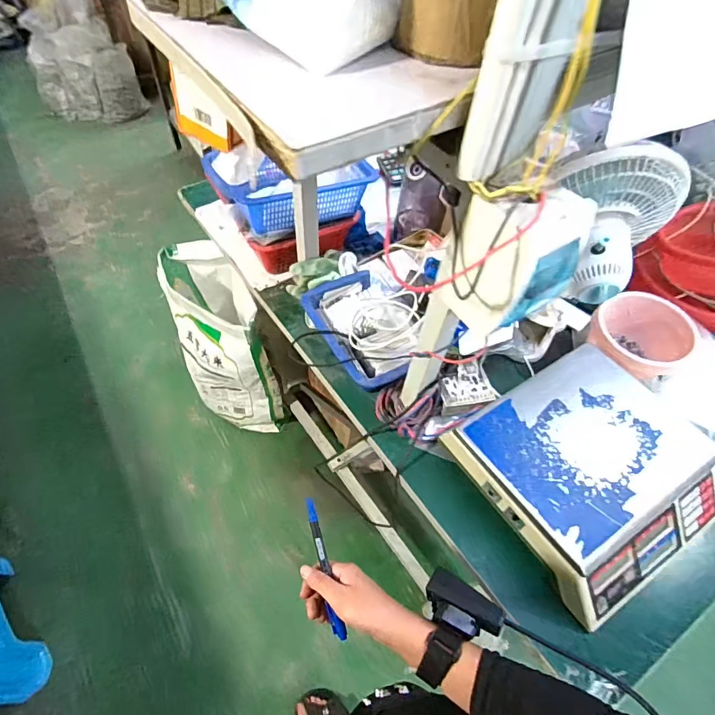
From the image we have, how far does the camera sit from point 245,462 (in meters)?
1.310

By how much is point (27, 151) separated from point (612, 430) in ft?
8.682

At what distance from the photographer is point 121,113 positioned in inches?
88.29

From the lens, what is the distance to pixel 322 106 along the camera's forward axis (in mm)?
310

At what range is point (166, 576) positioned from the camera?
1106 mm

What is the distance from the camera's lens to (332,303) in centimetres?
75.6

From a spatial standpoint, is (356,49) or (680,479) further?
(680,479)

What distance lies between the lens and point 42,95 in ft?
7.061

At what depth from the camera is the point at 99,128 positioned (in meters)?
2.207

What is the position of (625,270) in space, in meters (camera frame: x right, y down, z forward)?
(0.357, -0.113, 0.627)

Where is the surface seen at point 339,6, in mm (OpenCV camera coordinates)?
(-15, -245, 327)

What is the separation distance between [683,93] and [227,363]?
949 mm

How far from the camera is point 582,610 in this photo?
1.742 feet

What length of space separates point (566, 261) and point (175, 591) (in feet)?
3.978

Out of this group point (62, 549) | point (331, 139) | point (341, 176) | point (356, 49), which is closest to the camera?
point (331, 139)

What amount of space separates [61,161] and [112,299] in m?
0.946

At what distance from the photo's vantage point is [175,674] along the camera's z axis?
3.225ft

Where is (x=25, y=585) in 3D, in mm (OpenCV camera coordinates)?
(-900, 617, 1043)

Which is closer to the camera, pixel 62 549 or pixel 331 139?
pixel 331 139

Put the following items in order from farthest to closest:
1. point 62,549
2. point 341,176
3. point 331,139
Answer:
1. point 62,549
2. point 341,176
3. point 331,139

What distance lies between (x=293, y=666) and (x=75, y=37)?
9.283 feet

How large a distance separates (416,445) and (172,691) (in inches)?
36.35

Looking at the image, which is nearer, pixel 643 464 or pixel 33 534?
pixel 643 464
